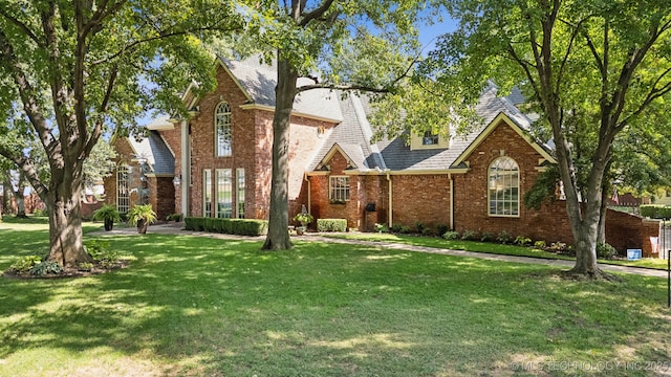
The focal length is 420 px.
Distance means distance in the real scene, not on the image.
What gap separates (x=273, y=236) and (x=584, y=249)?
932 cm

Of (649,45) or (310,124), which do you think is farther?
(310,124)

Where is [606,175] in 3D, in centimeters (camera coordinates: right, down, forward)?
(911, -44, 1405)

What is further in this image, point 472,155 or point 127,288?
point 472,155

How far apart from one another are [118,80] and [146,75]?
3.34 feet

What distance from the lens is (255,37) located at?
9039 mm

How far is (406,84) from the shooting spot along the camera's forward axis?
17203 mm

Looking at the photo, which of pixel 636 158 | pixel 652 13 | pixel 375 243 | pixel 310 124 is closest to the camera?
pixel 652 13

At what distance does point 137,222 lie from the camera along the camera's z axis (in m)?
19.7

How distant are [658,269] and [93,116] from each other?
1624 cm

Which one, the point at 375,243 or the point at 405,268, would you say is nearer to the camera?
the point at 405,268

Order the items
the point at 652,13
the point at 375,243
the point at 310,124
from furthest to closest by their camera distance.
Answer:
the point at 310,124
the point at 375,243
the point at 652,13

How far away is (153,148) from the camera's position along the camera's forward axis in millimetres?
27609

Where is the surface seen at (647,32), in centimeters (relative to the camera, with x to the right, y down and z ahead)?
(672, -336, 901)

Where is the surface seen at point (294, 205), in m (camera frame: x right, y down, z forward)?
(-2.19, 0.91, 22.06)

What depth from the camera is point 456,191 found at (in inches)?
738

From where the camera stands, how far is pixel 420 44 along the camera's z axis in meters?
16.0

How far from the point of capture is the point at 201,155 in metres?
23.0

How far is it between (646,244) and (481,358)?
12836 mm

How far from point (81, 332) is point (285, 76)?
424 inches

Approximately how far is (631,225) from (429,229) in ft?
25.1

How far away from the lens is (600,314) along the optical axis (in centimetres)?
739

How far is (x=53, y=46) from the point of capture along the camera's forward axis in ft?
31.7
